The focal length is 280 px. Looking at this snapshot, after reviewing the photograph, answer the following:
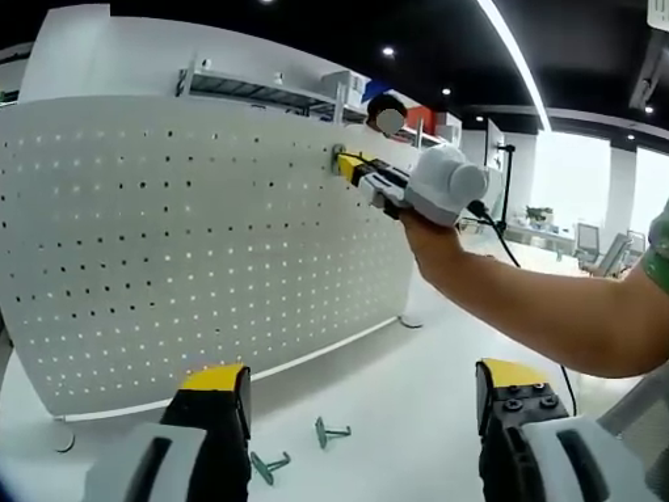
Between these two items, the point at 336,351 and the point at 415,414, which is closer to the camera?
the point at 415,414

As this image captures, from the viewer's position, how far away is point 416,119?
4268 millimetres

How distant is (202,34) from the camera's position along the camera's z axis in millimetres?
1881

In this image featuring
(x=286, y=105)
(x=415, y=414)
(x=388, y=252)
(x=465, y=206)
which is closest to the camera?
(x=465, y=206)

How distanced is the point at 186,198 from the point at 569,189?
5892 millimetres

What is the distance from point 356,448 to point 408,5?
3.165 m

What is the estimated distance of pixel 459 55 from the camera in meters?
2.683

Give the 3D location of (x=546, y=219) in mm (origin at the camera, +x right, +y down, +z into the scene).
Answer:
(2897, -402, 2986)

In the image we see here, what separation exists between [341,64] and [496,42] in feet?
6.650

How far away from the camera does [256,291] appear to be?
0.348m

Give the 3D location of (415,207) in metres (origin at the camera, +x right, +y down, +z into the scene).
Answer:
(0.084, -0.045, 0.278)

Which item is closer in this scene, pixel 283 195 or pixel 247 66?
pixel 283 195

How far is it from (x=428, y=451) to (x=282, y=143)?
41.9 centimetres

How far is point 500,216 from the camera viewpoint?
77.94 inches

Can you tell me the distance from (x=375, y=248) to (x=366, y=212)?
0.240ft

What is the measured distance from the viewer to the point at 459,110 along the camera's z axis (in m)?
4.562

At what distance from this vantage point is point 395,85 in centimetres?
375.6

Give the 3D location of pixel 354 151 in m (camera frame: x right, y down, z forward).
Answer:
(0.029, -0.149, 0.395)

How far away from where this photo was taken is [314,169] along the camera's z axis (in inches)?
14.14

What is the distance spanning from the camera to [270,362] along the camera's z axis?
0.393 metres

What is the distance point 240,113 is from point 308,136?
9.9 centimetres

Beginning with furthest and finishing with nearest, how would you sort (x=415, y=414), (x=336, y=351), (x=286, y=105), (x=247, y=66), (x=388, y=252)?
(x=286, y=105) > (x=247, y=66) > (x=388, y=252) > (x=336, y=351) > (x=415, y=414)
